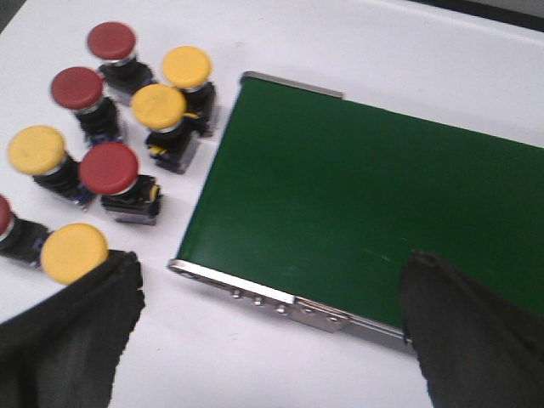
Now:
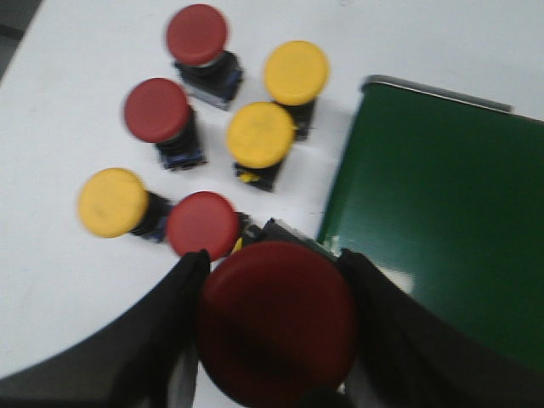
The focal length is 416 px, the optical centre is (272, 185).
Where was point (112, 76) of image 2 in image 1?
hidden
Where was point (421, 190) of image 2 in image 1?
[281, 146]
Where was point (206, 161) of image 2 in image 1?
hidden
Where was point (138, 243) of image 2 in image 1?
[59, 212]
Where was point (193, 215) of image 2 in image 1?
[99, 156]
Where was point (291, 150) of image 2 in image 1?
[200, 143]
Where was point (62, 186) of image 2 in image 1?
[0, 166]
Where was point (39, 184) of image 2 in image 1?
out of view
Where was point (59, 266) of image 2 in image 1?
out of view
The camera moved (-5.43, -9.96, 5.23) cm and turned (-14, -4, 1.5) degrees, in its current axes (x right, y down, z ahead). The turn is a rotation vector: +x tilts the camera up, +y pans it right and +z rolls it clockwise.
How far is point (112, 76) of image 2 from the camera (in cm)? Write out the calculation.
In image 1: hidden, so can't triangulate
Depth ≈ 32.2 cm
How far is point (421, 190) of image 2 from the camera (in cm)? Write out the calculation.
In image 1: (281, 146)
Lens distortion: small
Corrected for the turn = (281, 146) rotated by (14, 4, -1.5) degrees = (309, 38)
Parallax in y = 38 - 190 = -152 px
Pixels from centre = 38 - 185 = -147 px
Depth = (focal length · move down - pixels from centre · move ahead) / parallax = (416 · (-9.96) - (-147) · 5.23) / (-152) = (-4143.36 - (-768.81)) / (-152) = -3374.55 / (-152) = 22.2 cm
